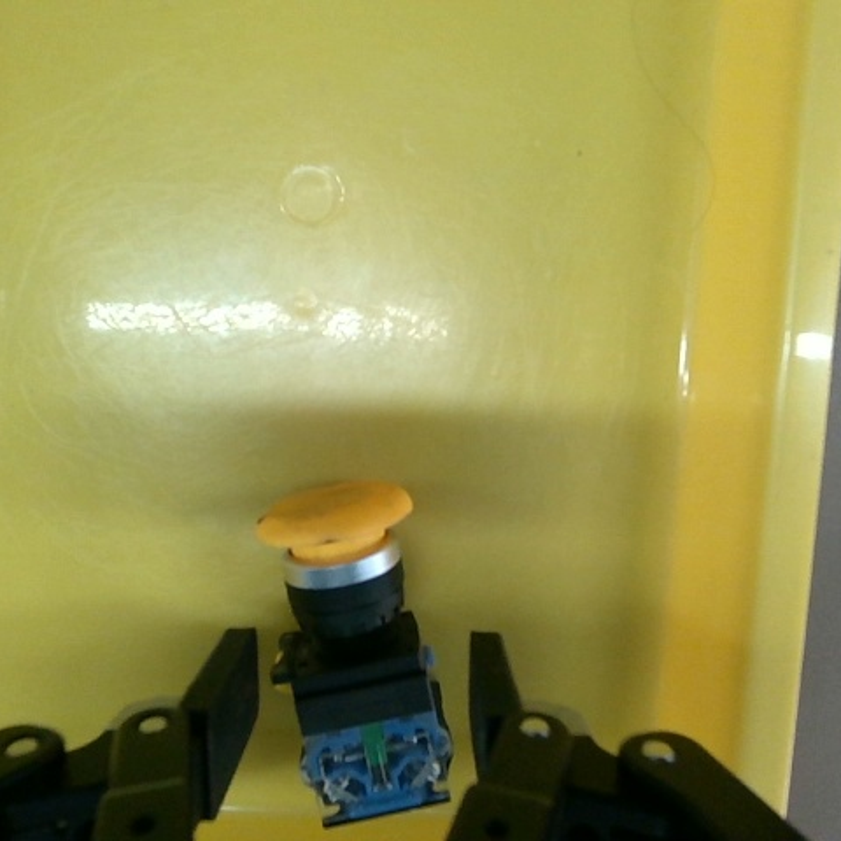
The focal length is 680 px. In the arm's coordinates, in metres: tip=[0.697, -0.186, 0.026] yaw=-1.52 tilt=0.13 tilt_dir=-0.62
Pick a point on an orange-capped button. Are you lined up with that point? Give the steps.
Orange-capped button: at (344, 577)
Going straight down, the gripper lands at: (366, 668)
Gap right in the image ≈ -0.005 m
Gap up in the image ≈ 0.022 m
Image right, in the arm's axes = (cos(yaw), sin(yaw)) = (cos(-1.52), sin(-1.52)) = (0.051, -0.999)
Image up, in the arm's axes = (-sin(yaw), cos(yaw)) = (0.999, 0.051)
Move = gap right × image right + gap up × image up = -0.005 × (0.051, -0.999) + 0.022 × (0.999, 0.051) = (0.022, 0.006) m
Goal = tip + move = (0.697, -0.186) + (0.022, 0.006) = (0.719, -0.180) m
Distance to move = √(0.022² + 0.006²) = 0.023 m
Lined up (within 0.02 m)? 0.023 ≥ 0.02, so no
